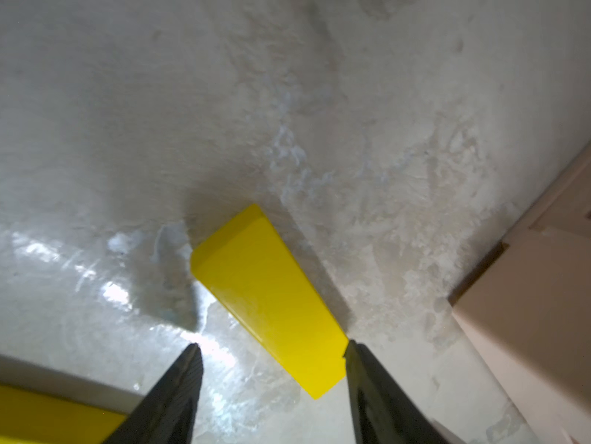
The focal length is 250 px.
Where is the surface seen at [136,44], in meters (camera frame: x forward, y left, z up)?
(0.067, 0.045, 0.047)

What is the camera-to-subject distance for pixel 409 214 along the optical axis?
128 millimetres

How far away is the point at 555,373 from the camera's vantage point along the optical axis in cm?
11.3

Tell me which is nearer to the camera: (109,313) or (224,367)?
(109,313)

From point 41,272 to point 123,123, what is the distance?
53 mm

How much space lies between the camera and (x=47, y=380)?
0.087 metres

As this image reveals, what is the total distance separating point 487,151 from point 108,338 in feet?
0.625

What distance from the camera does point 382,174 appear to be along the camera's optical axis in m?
0.113

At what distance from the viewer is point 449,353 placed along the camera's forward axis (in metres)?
0.184

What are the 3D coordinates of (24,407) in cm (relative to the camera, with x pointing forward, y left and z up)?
(8.0, 9.2, -5.9)

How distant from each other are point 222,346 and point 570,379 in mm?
146

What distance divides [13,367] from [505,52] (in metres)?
0.231

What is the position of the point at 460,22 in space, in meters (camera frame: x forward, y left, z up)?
(0.104, -0.068, 0.077)

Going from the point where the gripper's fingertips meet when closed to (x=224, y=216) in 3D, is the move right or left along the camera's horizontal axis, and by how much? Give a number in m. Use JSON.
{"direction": "left", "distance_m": 0.022}

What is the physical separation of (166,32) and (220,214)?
0.054 metres

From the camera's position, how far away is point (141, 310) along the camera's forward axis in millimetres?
92

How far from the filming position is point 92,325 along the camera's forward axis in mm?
87

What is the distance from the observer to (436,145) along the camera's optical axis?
0.120m

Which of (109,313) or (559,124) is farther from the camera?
(559,124)

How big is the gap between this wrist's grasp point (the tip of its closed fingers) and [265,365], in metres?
0.034

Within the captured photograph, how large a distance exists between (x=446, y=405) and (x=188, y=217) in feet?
0.789

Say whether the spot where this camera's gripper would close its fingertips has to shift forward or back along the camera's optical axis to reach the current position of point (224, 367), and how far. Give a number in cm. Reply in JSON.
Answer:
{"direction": "forward", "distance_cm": 1.9}

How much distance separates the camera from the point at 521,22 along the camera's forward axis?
0.116 m

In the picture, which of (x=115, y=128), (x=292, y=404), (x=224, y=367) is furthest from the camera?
(x=292, y=404)

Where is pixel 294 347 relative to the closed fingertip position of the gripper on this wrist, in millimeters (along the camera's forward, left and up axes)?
(6, -4, 1)

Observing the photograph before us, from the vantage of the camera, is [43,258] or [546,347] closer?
[43,258]

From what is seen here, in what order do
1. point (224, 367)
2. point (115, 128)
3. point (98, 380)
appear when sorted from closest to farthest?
point (115, 128) < point (98, 380) < point (224, 367)
